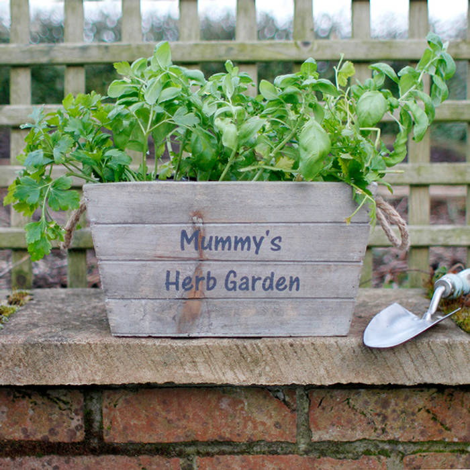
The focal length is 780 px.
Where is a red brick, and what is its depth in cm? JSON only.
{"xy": [197, 415], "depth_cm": 91.5}
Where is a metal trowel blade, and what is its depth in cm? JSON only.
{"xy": [396, 326], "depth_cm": 89.3}
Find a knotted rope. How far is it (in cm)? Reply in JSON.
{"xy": [392, 218], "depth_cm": 86.7}
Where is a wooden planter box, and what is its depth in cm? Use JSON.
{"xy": [228, 258], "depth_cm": 83.2}
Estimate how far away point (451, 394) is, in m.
0.917
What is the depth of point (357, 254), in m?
0.835
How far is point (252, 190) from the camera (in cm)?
82.0
